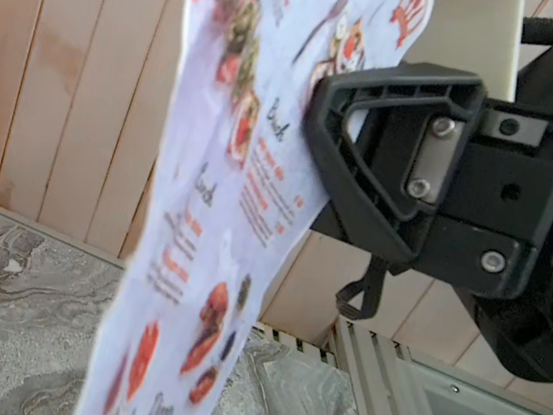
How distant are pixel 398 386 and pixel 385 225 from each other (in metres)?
0.56

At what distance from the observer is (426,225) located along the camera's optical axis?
0.23 metres

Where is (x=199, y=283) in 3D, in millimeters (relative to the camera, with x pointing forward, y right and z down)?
(140, -19, 17)

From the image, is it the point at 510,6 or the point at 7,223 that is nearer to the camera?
the point at 510,6

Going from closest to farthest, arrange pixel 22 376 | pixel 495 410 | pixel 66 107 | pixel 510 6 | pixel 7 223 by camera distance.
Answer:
pixel 510 6
pixel 22 376
pixel 7 223
pixel 66 107
pixel 495 410

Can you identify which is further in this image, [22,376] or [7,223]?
[7,223]

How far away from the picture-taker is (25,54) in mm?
613

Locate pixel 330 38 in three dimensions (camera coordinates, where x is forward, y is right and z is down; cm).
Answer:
(17.9, 1.4, -4.6)

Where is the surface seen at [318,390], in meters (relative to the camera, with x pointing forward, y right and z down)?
(0.665, 0.035, 0.179)

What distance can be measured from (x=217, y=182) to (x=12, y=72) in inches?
22.99

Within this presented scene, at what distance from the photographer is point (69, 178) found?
685 mm

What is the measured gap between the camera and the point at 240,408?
22.87 inches

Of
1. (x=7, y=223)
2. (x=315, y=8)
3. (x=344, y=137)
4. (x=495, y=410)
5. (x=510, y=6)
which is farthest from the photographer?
(x=495, y=410)

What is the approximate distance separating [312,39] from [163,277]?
82 mm

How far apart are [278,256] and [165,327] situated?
0.07 meters

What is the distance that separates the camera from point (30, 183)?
2.239 feet

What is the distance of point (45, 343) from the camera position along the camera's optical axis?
509 mm

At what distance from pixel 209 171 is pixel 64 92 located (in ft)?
1.88

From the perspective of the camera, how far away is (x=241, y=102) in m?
0.13

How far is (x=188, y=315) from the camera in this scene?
14.1cm

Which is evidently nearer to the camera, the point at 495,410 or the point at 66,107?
the point at 66,107

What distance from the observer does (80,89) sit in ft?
2.10
